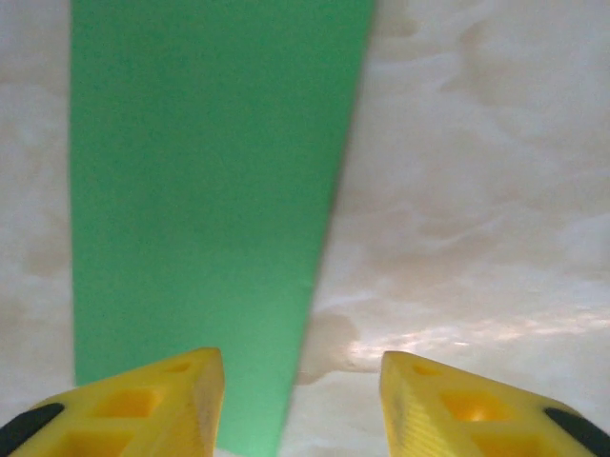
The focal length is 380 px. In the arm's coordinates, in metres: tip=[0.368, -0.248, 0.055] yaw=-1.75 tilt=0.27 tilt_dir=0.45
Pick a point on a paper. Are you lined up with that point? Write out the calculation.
Paper: pixel (210, 190)
Going straight down, the gripper lands at: (320, 302)
Error right in the image ≈ -0.039 m
Error up in the image ≈ 0.039 m
Image right, in the arm's axes = (cos(yaw), sin(yaw)) = (cos(-1.75), sin(-1.75)) = (-0.178, -0.984)
Image up, in the arm's axes = (-sin(yaw), cos(yaw)) = (0.984, -0.178)
Move = error right * image right + error up * image up = -0.039 * (-0.178, -0.984) + 0.039 * (0.984, -0.178) = (0.045, 0.031) m
Target = tip + move = (0.368, -0.248) + (0.045, 0.031) = (0.413, -0.217) m
Distance to move = sqrt(0.045^2 + 0.031^2) = 0.055 m
Lined up (within 0.02 m)? 0.055 >= 0.02, so no
